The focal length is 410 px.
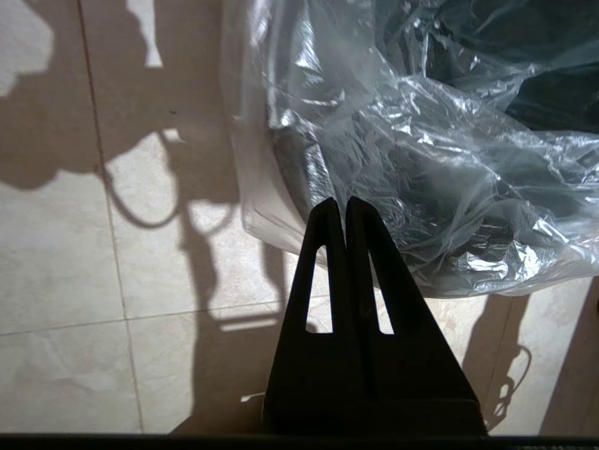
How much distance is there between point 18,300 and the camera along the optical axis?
1.526 ft

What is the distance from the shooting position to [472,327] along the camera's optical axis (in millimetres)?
684

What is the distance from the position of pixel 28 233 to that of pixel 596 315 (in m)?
0.945

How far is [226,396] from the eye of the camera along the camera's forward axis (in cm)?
59.3

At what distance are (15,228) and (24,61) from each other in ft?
0.568

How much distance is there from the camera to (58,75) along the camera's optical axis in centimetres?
40.3

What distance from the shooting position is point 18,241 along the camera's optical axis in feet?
1.455

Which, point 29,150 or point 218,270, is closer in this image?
point 29,150

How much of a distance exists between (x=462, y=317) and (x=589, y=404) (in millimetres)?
488

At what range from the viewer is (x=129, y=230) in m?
0.472

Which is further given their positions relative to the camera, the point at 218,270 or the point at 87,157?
the point at 218,270

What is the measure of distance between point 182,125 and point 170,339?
0.277 metres

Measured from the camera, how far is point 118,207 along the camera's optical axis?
46.0cm

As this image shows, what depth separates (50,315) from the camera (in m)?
0.481

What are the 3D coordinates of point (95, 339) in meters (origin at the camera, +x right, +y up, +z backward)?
(-0.257, -0.143, -0.507)

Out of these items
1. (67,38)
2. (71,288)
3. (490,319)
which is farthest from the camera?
(490,319)

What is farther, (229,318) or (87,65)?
(229,318)

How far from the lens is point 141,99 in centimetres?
43.0

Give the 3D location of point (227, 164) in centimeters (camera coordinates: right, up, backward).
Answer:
(-8.6, 7.1, -47.7)

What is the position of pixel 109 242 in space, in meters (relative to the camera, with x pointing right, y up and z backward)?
(-0.221, -0.020, -0.470)

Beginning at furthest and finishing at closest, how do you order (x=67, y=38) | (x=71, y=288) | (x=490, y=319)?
1. (x=490, y=319)
2. (x=71, y=288)
3. (x=67, y=38)

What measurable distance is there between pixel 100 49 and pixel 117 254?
223mm

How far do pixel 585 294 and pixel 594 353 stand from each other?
0.171 meters
